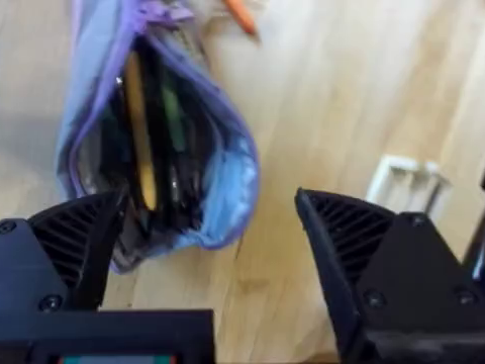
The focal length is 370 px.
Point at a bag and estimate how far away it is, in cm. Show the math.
Location: (111, 25)
Edges: (58, 146), (231, 103)
Span in the image = √((231 - 58)² + (146 - 103)²) = 178 px
True span ≈ 10.8 cm
Depth = focal length · true span / span in the image = 370 · 10.8 / 178 = 22.4 cm
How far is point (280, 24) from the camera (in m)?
0.329
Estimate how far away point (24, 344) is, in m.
0.094
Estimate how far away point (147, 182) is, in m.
0.275
